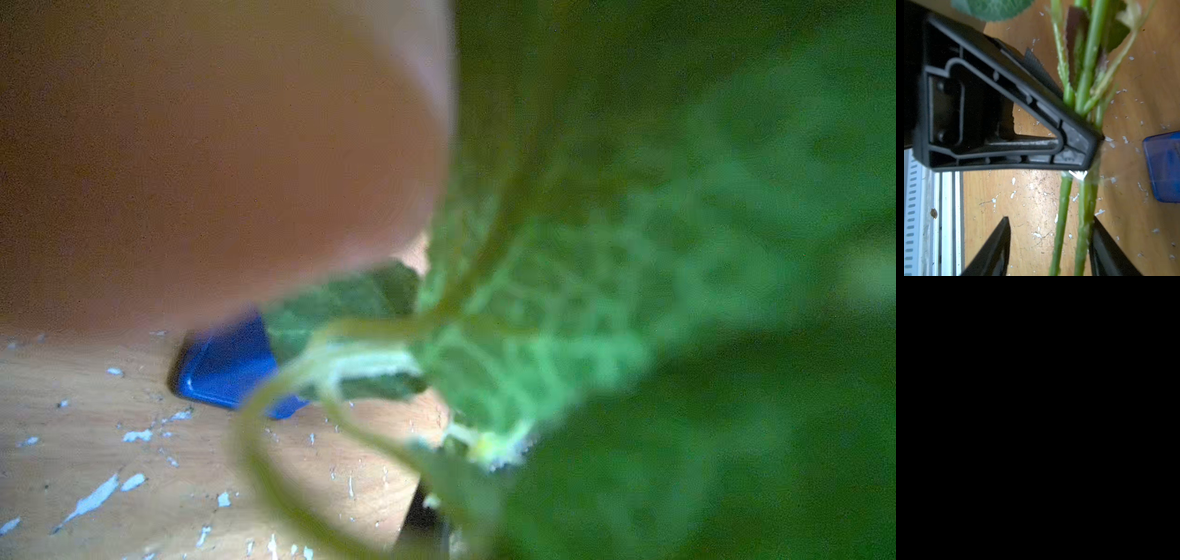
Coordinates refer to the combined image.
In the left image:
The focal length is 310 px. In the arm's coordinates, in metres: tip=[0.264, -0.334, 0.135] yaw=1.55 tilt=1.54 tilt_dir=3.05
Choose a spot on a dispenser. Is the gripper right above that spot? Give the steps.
Dispenser: pixel (223, 370)
Going straight down, the gripper lands at: (163, 537)
Gap right in the image ≈ -0.028 m (as if seen from straight overhead; perspective puts the point's pixel right of the landing spot)
Gap up in the image ≈ 0.049 m
Image right, in the arm's axes = (cos(yaw), sin(yaw)) = (cos(1.55), sin(1.55)) = (0.021, 1.000)
Image up, in the arm's axes = (-sin(yaw), cos(yaw)) = (-1.000, 0.021)
Move = gap right * image right + gap up * image up = -0.028 * (0.021, 1.000) + 0.049 * (-1.000, 0.021) = (-0.050, -0.027) m
Goal = tip + move = (0.264, -0.334) + (-0.050, -0.027) = (0.214, -0.361) m
Distance to move = sqrt((-0.050)^2 + (-0.027)^2) = 0.057 m
Lined up (within 0.02 m)? 0.057 >= 0.02, so no
